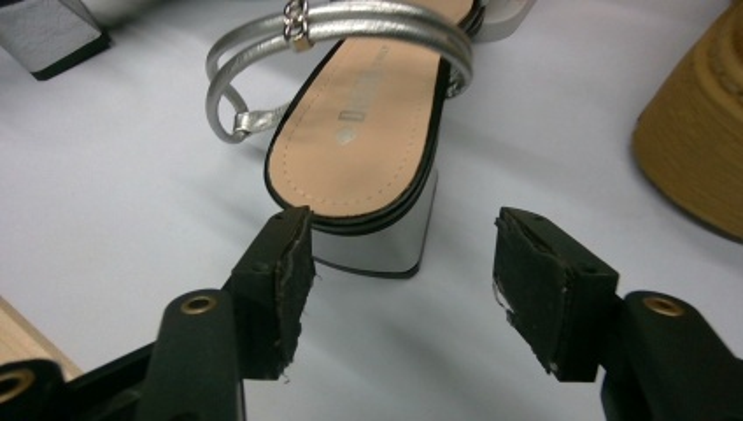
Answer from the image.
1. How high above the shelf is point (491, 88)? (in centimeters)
0.0
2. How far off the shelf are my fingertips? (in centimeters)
4.5
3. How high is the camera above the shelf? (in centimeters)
14.8
